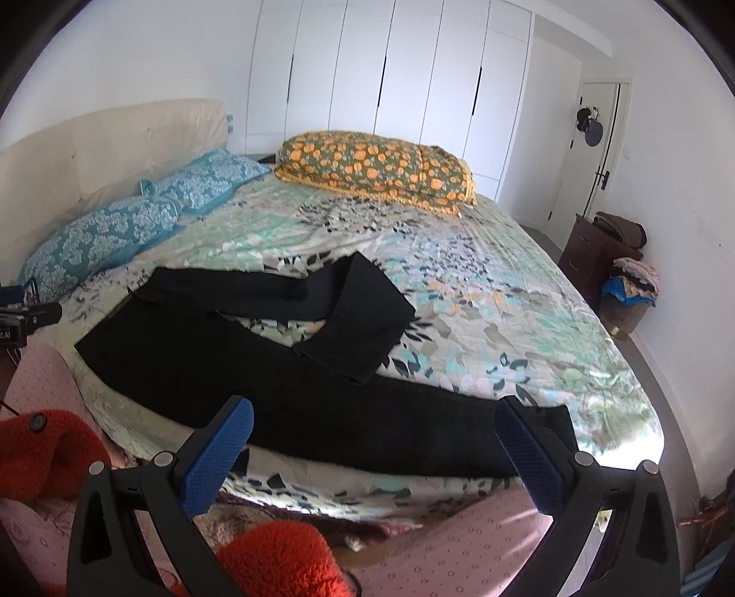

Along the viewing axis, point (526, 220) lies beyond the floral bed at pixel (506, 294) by 2134 mm.
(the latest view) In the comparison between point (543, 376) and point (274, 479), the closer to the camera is point (274, 479).
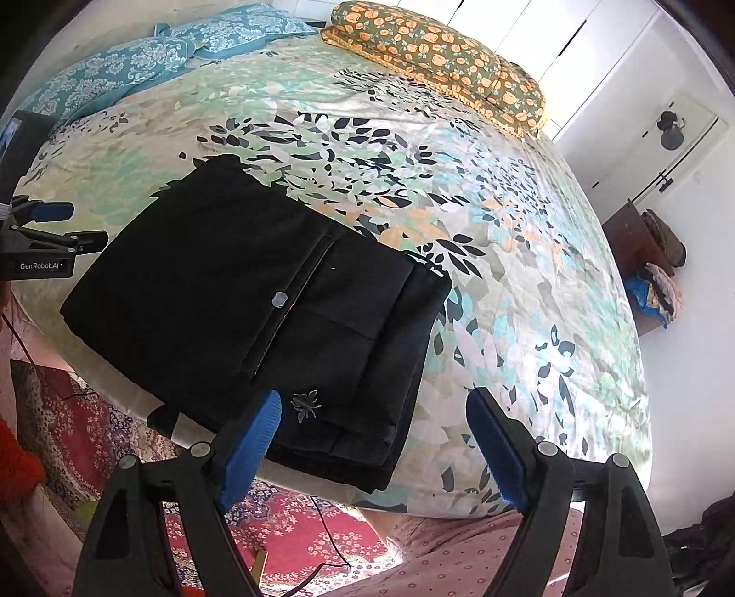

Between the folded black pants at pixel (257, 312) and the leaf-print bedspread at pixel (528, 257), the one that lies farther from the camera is the leaf-print bedspread.
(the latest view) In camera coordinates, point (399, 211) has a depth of 380 mm.
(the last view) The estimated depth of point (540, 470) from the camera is 62 mm.
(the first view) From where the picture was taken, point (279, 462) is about 315 mm away.
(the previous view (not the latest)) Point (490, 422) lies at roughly 386 mm from the camera.
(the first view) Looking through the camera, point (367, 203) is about 1193 mm away.
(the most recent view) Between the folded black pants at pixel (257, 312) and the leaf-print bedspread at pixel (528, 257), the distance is 450 mm.
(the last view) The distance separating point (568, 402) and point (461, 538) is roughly 240 mm.
